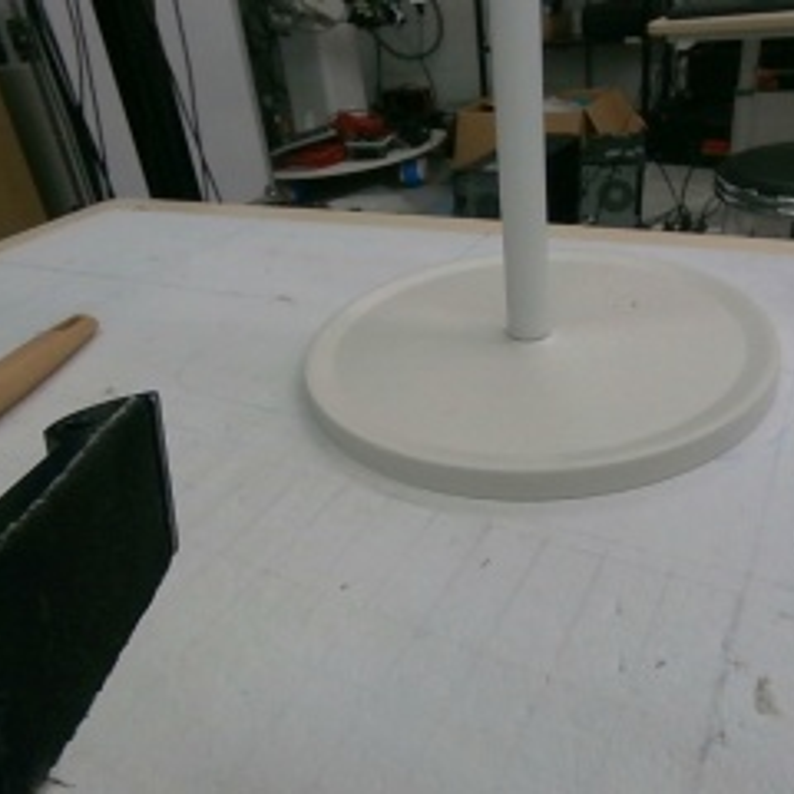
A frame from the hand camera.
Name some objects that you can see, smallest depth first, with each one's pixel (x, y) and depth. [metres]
1. white round pole stand: [524, 372], 0.292 m
2. brown cardboard box: [597, 110], 2.480 m

